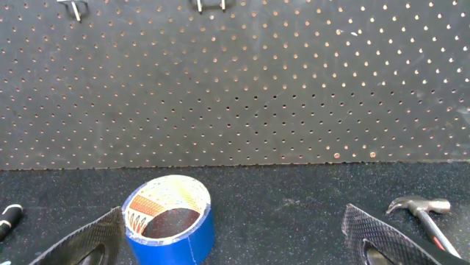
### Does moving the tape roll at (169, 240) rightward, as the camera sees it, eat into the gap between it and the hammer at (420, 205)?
yes

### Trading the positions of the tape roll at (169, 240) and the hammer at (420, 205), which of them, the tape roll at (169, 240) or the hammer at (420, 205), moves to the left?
the hammer

